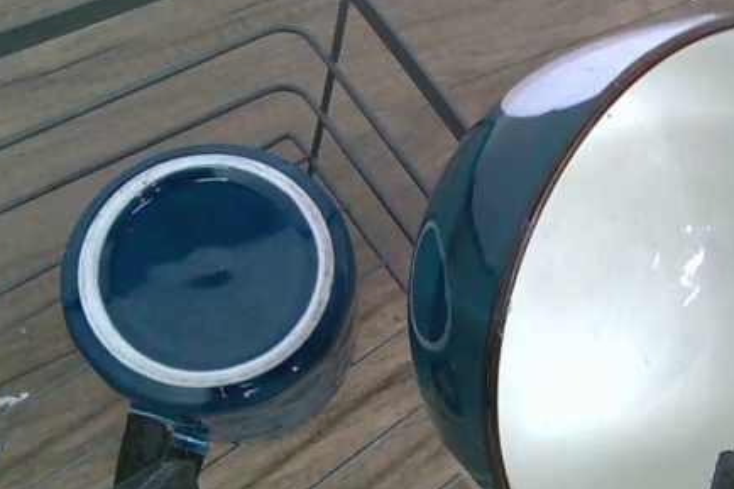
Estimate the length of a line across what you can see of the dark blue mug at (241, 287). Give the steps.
Real size ≈ 7.9 cm
Opposite edges: (75, 340), (352, 252)
Apparent size = √((352 - 75)² + (340 - 252)²) = 291 px
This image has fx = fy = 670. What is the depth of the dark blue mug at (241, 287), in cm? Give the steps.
Distance = focal length · real size / apparent size = 670 · 7.9 / 291 = 18.2 cm
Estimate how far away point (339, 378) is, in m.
0.243
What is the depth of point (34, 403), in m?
0.264
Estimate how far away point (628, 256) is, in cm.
17.3
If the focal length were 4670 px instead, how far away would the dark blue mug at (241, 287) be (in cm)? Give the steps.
Distance = focal length · real size / apparent size = 4670 · 7.9 / 291 = 126.8 cm
